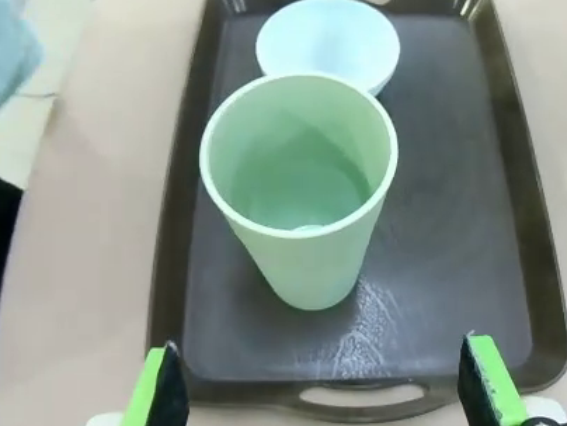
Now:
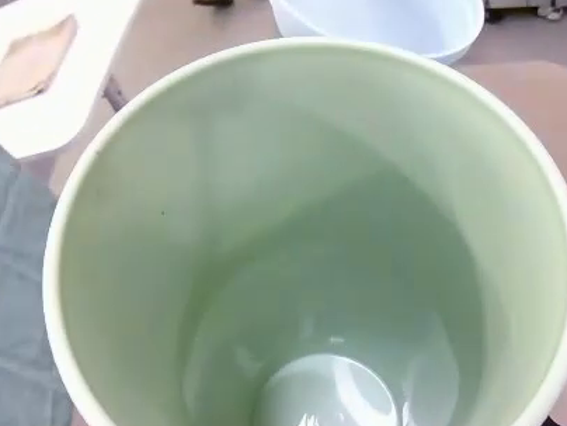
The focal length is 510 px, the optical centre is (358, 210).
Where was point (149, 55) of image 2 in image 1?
out of view
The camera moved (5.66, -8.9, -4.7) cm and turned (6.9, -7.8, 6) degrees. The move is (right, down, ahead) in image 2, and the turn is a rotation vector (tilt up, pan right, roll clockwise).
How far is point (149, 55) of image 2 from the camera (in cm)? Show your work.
In image 1: out of view, so can't triangulate
Estimated depth ≈ 221.7 cm
